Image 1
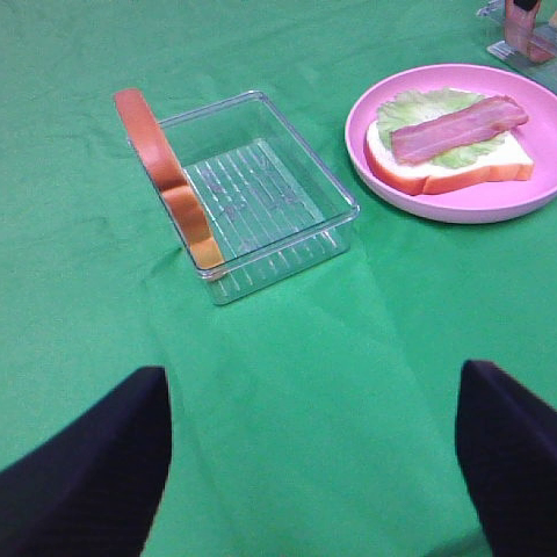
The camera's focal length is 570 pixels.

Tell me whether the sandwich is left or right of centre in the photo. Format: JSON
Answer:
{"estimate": "right"}
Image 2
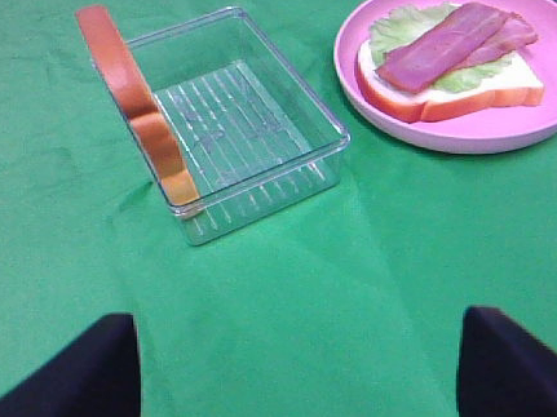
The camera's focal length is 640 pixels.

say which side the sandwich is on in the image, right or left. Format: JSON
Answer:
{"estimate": "right"}
